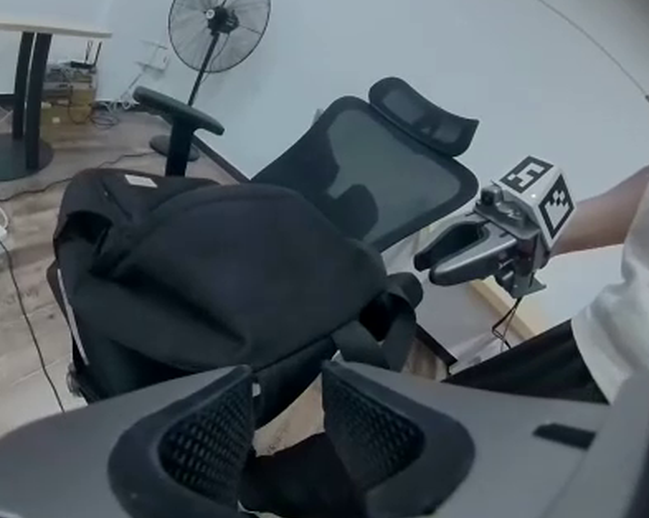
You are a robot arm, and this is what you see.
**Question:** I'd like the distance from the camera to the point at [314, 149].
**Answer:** Approximately 719 millimeters.

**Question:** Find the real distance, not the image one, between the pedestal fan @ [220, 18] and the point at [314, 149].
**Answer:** roughly 1406 millimeters

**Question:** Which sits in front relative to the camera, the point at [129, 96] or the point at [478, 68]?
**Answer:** The point at [478, 68], by the look of it.

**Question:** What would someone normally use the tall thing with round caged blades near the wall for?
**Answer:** It is normally used to blow air around and cool a room.

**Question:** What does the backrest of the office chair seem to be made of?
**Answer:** Dark mesh fabric

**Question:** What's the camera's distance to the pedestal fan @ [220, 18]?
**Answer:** Estimated at 1092 millimeters.

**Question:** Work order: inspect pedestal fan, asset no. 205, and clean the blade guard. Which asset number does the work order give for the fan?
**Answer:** Asset no. 205

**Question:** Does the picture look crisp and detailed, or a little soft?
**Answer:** It looks a little soft, with fine details not very sharp.

